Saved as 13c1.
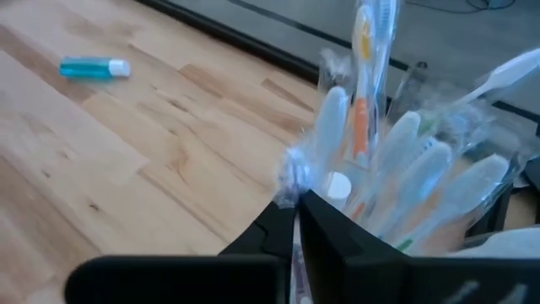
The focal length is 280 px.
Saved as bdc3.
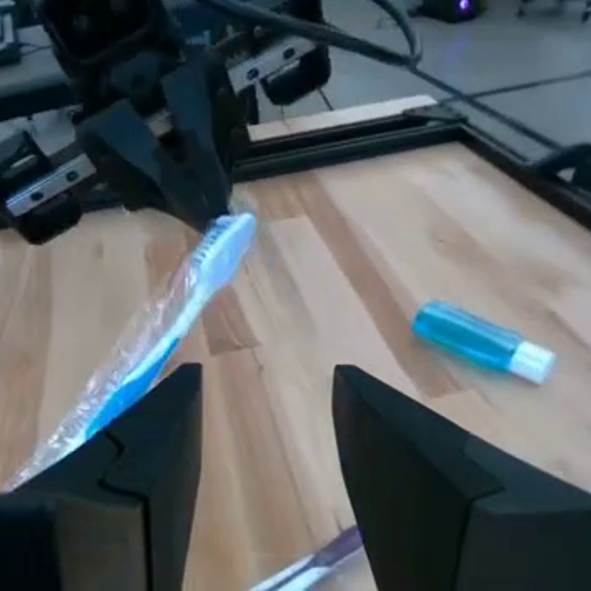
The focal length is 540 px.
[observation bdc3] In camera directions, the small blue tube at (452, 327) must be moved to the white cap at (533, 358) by 3.9 centimetres right, 1.9 centimetres down and 3.4 centimetres back.
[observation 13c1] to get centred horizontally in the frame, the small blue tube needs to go right.
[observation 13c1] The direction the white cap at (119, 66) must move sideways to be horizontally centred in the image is right.
